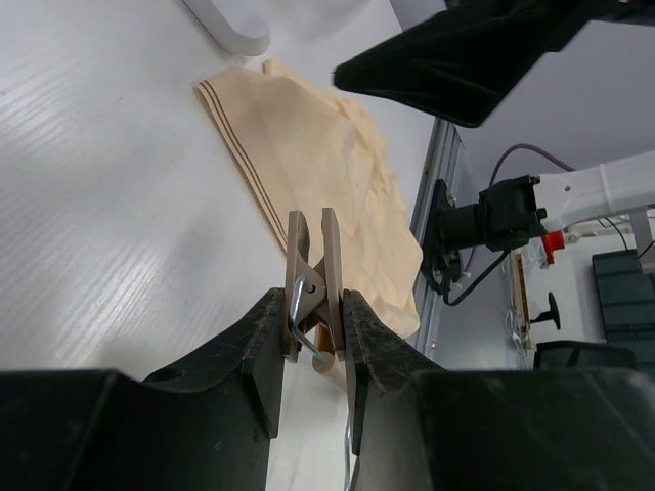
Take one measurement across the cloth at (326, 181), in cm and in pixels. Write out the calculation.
Physical size: about 30.4 cm
Edges: (264, 64), (408, 334)
Size in the image = sqrt((408 - 264)^2 + (334 - 64)^2) = 306 px
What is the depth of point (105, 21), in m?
0.221
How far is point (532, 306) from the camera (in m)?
1.015
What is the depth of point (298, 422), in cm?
29.1
